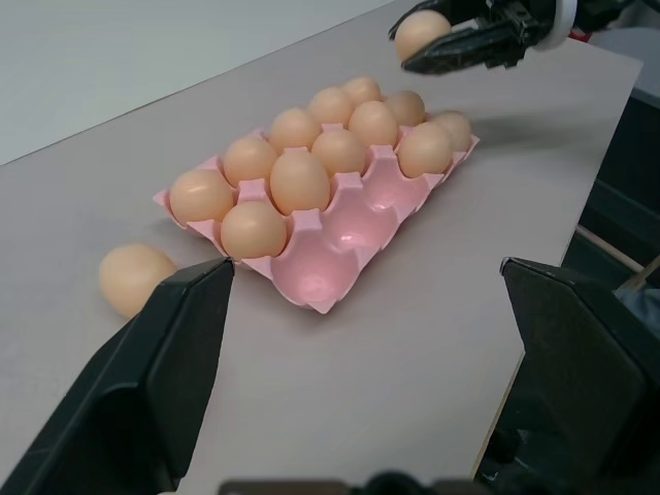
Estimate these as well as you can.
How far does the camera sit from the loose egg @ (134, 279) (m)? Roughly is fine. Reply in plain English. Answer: Somewhere near 0.20 m.
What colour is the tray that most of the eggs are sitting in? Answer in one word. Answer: Pink
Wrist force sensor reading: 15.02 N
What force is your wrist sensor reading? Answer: My wrist force sensor reads 15.02 N.
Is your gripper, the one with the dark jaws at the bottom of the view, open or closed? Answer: It's open.
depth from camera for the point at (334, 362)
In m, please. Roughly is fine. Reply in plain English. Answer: Approximately 0.22 m.
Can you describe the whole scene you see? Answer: A pink egg tray, mostly filled with light brown eggs but with a few empty cups, sits on a plain grey surface. Another egg lies on the surface to the left of the tray. At the top right, a second black gripper is holding an egg, and my own dark jaws are visible at the bottom of the view.
